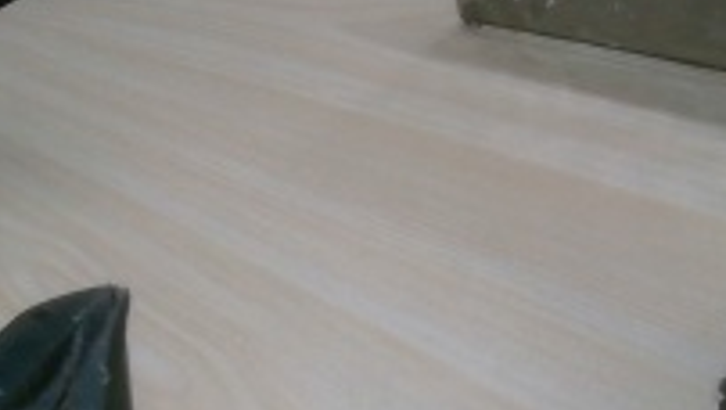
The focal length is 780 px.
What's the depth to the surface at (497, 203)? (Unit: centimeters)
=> 24.6
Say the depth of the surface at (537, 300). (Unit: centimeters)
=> 21.0
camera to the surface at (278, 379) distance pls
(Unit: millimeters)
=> 212
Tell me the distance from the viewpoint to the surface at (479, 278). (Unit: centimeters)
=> 22.2
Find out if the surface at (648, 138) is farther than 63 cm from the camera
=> no
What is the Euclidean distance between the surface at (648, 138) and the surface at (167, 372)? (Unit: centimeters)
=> 16.6
